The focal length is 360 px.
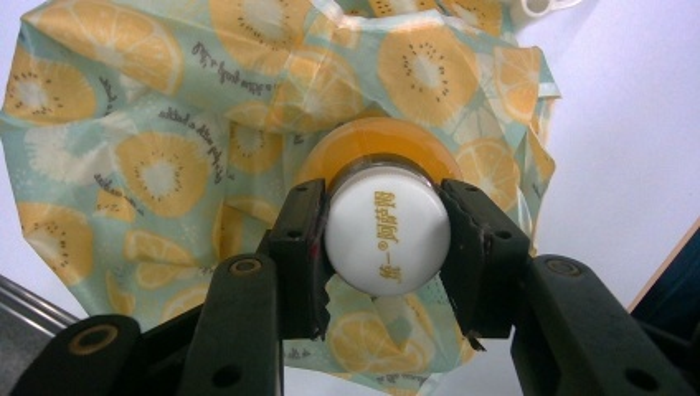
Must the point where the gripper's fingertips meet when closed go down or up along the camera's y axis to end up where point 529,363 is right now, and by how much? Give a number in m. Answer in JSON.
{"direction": "down", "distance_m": 0.025}

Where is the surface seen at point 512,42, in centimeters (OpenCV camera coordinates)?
(9.5, -9.2, 20.9)

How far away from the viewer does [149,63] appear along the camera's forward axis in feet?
0.491

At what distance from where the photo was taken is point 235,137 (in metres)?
0.213

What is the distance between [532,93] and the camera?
0.549 feet

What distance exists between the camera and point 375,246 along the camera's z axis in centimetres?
9.1

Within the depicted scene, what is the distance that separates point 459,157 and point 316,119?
0.239 feet

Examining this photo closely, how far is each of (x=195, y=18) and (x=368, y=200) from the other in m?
0.122

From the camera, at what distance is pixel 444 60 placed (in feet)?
0.538

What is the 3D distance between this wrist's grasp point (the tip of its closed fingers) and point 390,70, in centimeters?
8.1

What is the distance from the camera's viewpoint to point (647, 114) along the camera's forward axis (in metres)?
0.234

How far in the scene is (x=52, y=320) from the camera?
0.271 metres

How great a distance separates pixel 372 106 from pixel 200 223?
0.124 meters

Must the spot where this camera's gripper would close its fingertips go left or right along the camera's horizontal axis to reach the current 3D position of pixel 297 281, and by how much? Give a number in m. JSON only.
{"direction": "left", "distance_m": 0.021}

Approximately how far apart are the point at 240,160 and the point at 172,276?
82 mm

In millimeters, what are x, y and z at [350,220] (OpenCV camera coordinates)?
(0, 5, 90)

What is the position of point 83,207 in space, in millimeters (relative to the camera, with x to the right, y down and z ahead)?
(-137, 4, 183)

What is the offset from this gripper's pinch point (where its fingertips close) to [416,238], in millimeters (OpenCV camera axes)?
(7, 3, -24)

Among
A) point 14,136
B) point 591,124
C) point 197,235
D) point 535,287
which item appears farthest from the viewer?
point 591,124

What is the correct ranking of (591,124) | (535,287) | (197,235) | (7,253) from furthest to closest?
1. (7,253)
2. (591,124)
3. (197,235)
4. (535,287)

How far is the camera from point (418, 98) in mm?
164

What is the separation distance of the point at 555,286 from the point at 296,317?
52 millimetres

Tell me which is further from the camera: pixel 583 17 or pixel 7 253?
pixel 7 253

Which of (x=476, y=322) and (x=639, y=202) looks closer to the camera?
(x=476, y=322)

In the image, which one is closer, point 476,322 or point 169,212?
point 476,322

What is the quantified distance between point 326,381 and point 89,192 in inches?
8.01

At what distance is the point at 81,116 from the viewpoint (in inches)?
6.69
